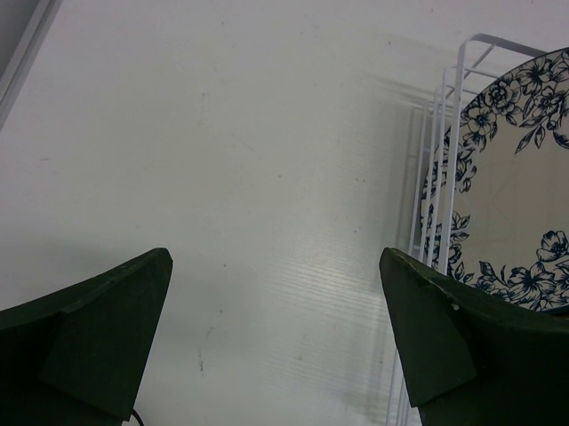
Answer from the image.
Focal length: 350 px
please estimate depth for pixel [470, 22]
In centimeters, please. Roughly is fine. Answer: 44
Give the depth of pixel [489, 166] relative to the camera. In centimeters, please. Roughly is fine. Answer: 32
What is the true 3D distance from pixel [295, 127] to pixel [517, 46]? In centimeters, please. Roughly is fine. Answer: 22
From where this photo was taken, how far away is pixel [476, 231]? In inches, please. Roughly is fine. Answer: 12
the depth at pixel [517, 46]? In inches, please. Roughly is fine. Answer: 12
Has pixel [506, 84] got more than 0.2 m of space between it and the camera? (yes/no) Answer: yes
